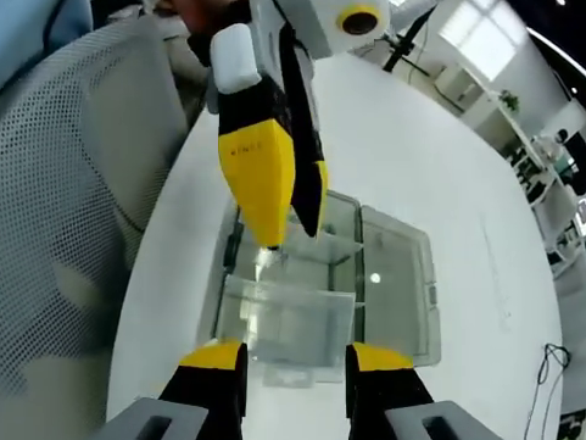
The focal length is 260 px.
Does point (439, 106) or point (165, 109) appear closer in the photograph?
point (165, 109)

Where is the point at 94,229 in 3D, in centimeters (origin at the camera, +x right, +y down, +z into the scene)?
(-19.4, 0.7, 19.7)

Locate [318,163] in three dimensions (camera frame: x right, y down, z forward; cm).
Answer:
(1.9, -4.1, 18.6)

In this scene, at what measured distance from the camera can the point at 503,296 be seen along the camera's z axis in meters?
0.37

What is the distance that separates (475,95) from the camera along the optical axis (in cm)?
329.4

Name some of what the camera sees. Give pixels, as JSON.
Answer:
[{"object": "flat clear plastic divider", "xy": [294, 324]}]

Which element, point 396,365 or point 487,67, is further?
point 487,67

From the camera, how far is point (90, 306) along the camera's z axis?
17.9 cm

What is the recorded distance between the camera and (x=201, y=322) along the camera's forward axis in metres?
0.19

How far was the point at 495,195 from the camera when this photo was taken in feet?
1.87

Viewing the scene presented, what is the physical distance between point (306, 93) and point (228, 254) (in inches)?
5.14

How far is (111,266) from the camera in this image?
21.9cm

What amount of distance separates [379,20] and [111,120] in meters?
0.23

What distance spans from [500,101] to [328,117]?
3817mm

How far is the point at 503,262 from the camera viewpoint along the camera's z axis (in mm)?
423

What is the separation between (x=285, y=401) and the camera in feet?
0.59

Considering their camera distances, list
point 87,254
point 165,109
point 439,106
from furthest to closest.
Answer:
point 439,106
point 165,109
point 87,254

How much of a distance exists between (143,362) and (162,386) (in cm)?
2.5
